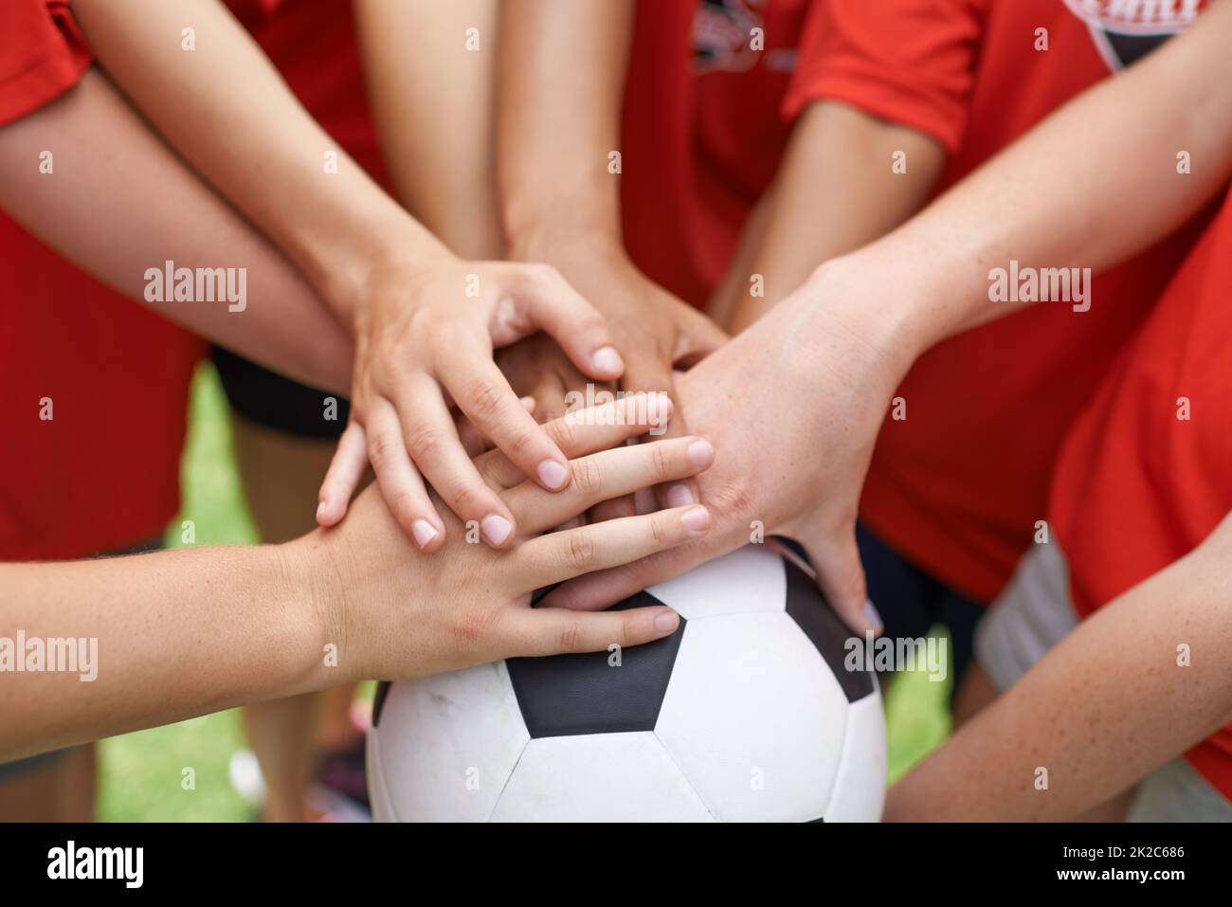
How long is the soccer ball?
Around 8.5 in long.
